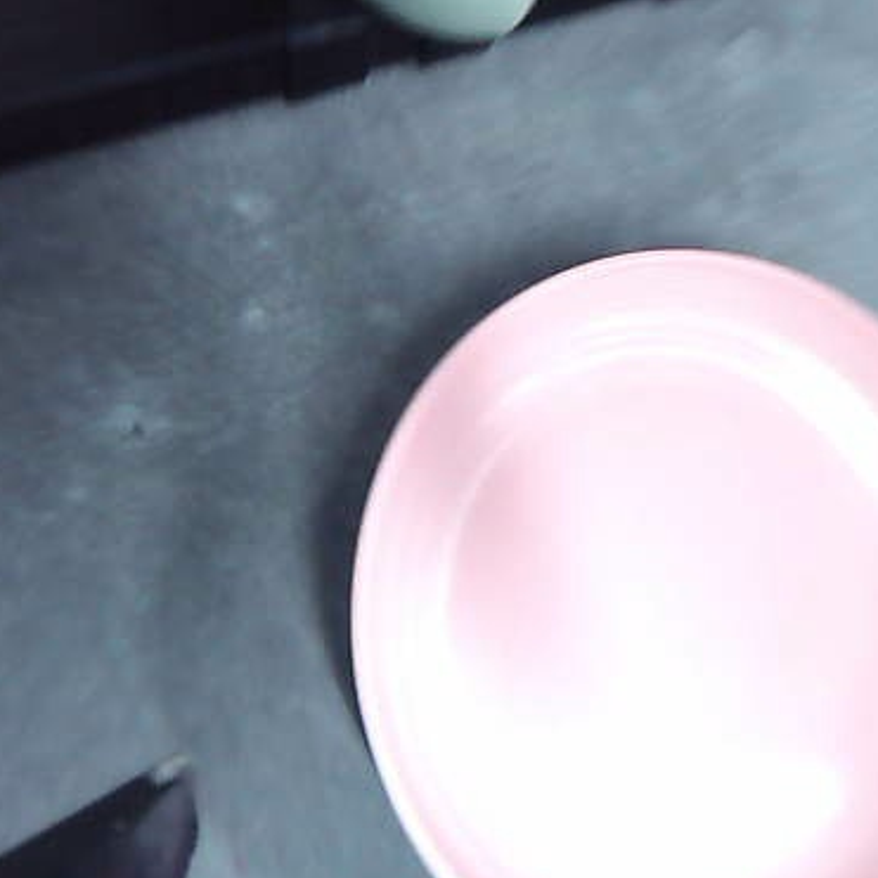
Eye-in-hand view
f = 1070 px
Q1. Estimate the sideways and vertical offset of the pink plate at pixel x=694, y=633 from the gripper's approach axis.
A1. 3.5cm right and 6.6cm down

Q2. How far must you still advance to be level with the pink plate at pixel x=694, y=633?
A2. roughly 17.4cm

